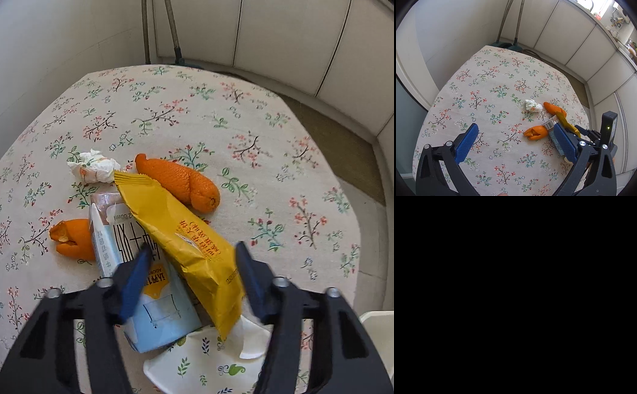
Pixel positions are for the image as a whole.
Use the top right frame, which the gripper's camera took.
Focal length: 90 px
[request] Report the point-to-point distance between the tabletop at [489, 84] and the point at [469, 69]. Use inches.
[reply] 3.9 inches
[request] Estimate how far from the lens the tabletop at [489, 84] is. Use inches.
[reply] 11.0 inches
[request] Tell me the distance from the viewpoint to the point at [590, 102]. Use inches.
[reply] 32.5 inches
